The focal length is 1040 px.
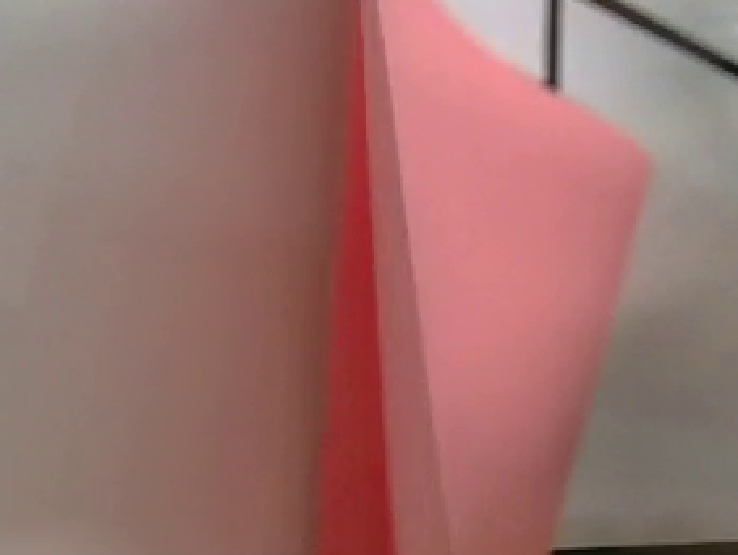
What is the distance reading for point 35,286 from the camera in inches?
4.68

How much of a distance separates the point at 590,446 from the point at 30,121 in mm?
104

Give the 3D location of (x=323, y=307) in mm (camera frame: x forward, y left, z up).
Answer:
(143, 6, -4)

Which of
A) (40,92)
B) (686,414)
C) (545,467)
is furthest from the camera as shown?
(686,414)

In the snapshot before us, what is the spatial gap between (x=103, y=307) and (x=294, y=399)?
28 mm

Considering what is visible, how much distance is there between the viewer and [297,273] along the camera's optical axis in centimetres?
14.1

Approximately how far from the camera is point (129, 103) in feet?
0.422

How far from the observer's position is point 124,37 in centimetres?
12.9

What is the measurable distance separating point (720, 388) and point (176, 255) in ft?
0.394

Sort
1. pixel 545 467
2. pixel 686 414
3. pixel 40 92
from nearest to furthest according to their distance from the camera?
pixel 40 92 < pixel 545 467 < pixel 686 414

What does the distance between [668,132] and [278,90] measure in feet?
0.294

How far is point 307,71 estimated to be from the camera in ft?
0.479

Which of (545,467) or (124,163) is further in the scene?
(545,467)

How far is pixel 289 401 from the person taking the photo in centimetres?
13.8

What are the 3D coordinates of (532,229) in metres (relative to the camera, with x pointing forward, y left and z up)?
(0.170, -0.027, 0.008)

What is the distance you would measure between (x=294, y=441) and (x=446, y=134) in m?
0.054

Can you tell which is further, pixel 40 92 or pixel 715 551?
pixel 715 551

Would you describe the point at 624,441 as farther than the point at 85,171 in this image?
Yes

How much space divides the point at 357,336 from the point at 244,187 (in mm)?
26

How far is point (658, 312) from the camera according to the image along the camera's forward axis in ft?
0.624

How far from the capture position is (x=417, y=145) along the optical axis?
0.513 ft

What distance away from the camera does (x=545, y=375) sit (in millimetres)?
168

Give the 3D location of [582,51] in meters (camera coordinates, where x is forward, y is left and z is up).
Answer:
(0.185, -0.038, 0.040)
